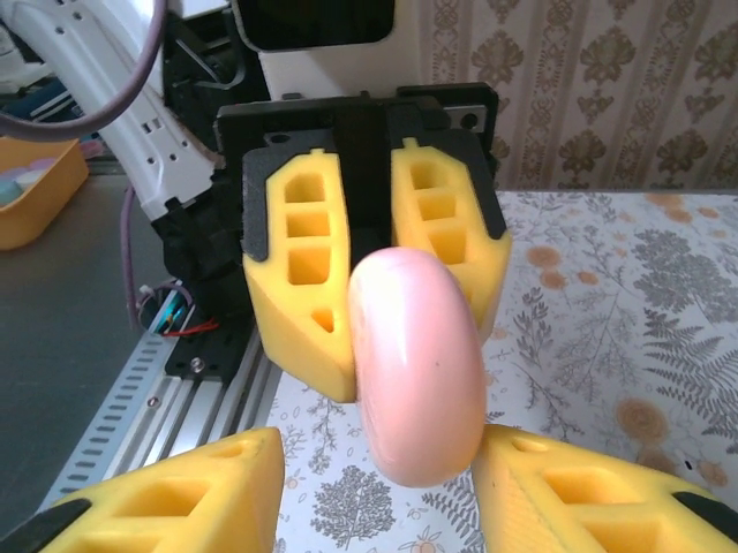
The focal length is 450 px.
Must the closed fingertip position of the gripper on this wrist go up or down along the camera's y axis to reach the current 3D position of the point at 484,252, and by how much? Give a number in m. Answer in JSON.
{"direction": "up", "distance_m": 0.041}

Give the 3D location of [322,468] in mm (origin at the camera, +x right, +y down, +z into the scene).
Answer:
(-41, 157, 366)

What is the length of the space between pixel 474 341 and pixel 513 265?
0.475 m

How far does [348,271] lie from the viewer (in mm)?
107

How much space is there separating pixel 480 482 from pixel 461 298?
3.7 centimetres

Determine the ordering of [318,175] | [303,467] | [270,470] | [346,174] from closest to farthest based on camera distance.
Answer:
[270,470] < [318,175] < [346,174] < [303,467]

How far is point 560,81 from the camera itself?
0.614m

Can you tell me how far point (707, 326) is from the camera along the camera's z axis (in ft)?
1.457

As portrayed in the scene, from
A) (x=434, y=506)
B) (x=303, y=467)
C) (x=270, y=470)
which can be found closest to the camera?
(x=270, y=470)

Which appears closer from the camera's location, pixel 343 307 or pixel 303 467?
pixel 343 307

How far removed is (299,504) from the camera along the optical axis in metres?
0.346

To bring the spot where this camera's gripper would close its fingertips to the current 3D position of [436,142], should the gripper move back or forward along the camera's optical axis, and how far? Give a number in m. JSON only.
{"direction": "forward", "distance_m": 0.037}

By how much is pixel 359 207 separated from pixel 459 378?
9.9 cm

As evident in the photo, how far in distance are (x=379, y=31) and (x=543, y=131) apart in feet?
1.984

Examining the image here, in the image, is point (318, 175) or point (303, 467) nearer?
point (318, 175)

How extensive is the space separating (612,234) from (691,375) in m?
0.210

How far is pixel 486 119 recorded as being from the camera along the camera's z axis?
0.157 m

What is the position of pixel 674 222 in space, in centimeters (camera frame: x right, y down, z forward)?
(38.5, -6.8, 56.8)

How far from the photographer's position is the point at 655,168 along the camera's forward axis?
68.5 centimetres

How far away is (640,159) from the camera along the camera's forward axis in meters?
0.677

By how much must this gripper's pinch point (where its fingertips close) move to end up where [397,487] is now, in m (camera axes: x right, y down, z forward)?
(0.018, 0.130, 0.256)

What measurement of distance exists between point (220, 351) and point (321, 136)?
0.367 m

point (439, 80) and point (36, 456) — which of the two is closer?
point (36, 456)

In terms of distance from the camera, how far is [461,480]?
13.78 inches

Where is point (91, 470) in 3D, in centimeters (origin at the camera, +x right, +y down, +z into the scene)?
(-23.7, 16.5, 37.6)

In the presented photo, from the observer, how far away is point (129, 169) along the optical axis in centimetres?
37.6

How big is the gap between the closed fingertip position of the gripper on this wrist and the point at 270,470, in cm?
2.3
